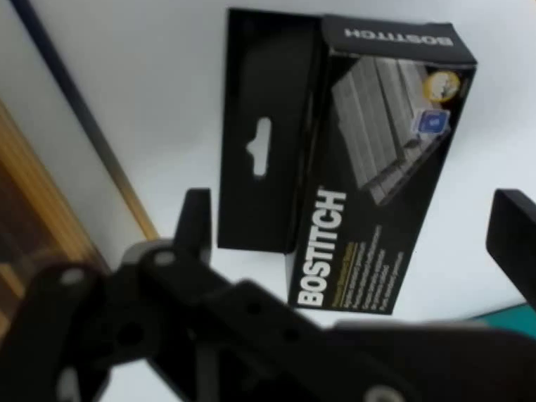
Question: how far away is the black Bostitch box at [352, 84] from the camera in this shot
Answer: 0.150 m.

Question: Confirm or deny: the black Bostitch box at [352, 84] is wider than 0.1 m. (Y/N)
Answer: N.

